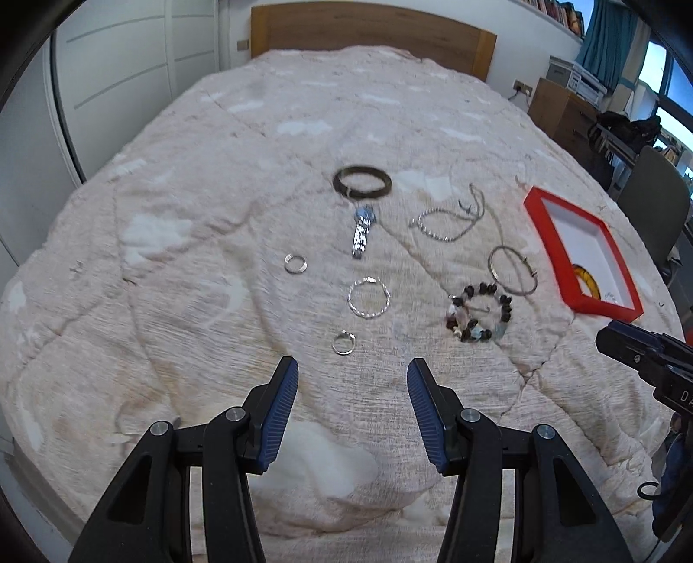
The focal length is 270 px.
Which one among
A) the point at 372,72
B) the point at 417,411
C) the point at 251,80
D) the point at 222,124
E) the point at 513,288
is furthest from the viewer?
the point at 372,72

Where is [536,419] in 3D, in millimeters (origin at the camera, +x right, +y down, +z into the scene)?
(164, 111, 176)

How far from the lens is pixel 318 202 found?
28.4 cm

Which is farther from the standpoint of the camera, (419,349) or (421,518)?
(419,349)

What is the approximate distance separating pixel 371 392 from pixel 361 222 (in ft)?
0.569

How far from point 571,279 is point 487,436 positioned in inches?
11.38

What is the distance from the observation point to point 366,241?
266 mm

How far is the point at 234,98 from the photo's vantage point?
1.837 ft

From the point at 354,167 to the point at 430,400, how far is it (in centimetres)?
32.9

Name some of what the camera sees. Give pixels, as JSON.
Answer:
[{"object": "twisted silver hoop", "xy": [369, 298]}]

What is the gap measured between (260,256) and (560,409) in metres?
0.326

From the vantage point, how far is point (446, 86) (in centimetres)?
85.7

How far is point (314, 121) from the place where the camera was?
0.439 meters

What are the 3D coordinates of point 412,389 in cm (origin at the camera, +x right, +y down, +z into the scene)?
(2.6, 4.1, 10.8)

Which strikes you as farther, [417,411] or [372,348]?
[372,348]

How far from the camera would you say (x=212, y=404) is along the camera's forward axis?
17.0cm

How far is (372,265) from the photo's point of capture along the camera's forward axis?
25.3 centimetres

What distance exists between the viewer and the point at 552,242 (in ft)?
0.910
